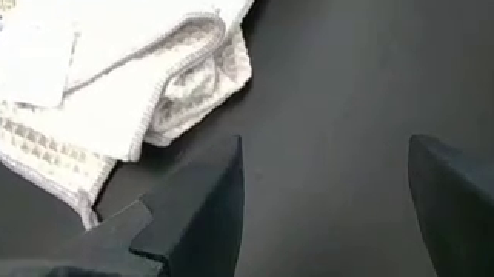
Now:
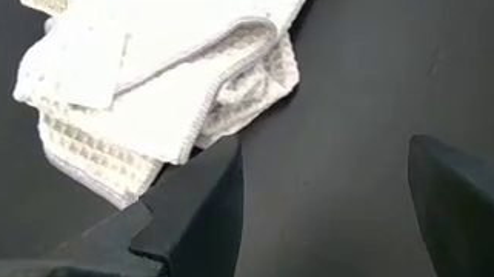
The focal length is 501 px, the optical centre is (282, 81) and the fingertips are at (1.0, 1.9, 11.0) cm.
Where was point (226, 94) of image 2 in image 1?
[174, 90]
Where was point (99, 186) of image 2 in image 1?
[52, 186]
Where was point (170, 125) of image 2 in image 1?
[119, 122]
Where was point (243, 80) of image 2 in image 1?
[192, 76]
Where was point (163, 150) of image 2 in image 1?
[115, 147]
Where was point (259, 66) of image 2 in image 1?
[209, 62]
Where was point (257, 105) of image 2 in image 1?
[209, 101]
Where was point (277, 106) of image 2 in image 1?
[231, 102]
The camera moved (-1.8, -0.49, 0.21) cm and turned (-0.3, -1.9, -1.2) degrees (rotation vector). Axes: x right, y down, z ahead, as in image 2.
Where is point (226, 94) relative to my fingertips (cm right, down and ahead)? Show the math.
In image 1: (174, 90)
Lens distortion: small
Corrected for the turn = (174, 90) rotated by (0.3, 1.9, 1.2) degrees = (191, 85)
Disparity in x = 191 - 226 = -35 px
Pixels from centre = 191 - 282 = -91 px
Depth = (focal length * move right - pixels from centre * move ahead) / disparity = (501 * (-1.8) - (-91) * 0.21) / (-35) = (-901.8 - (-19.11)) / (-35) = -882.69 / (-35) = 25.2 cm
Right of the camera = (x - centre x) * depth / focal length = (226 - 282) * 25.2 / 501 = -2.8 cm
Down from the camera = (y - centre y) * depth / focal length = (94 - 81) * 25.2 / 501 = 0.7 cm
Offset = (right, down, depth) - fingertips = (-2.8, 0.7, 25.2) - (1.0, 1.9, 11.0) = (-3.8, -1.2, 14.2) cm
Between the fingers? no
